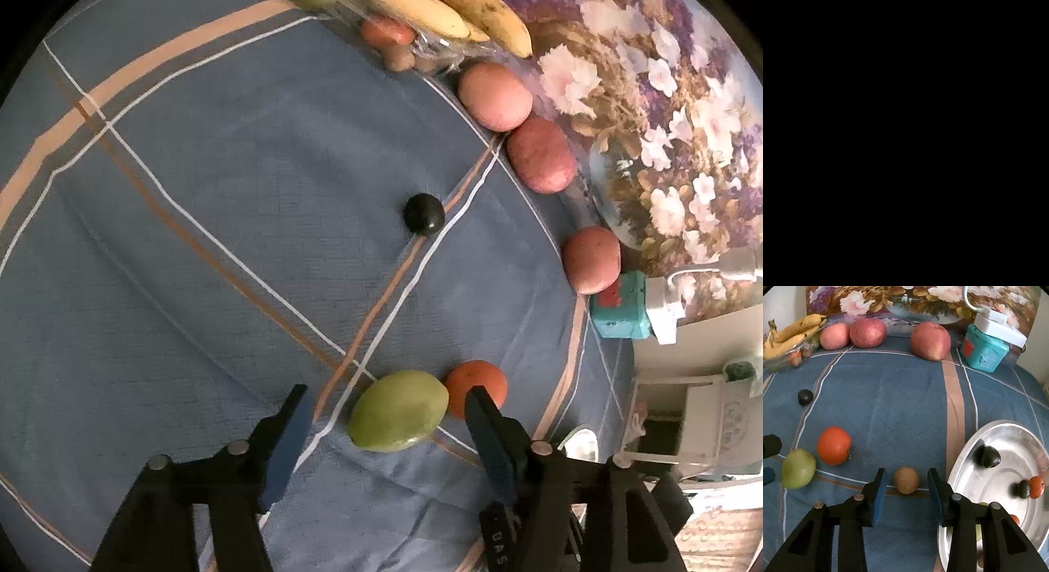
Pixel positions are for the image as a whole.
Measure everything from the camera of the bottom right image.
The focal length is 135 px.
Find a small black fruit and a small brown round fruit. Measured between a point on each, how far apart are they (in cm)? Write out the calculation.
Small black fruit: pixel (805, 397), depth ≈ 15.3 cm
Small brown round fruit: pixel (906, 479), depth ≈ 11.8 cm
Gap across the image ≈ 17.8 cm
Depth gap = 15.3 - 11.8 = 3.5 cm
Straight-line distance = √(gap across the image² + depth gap²) = √(17.8² + 3.5²) = 18.1 cm
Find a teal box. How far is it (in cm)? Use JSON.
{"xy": [983, 350], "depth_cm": 18.2}
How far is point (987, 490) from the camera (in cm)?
13.7
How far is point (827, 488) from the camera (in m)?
0.12
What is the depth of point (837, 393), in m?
0.17
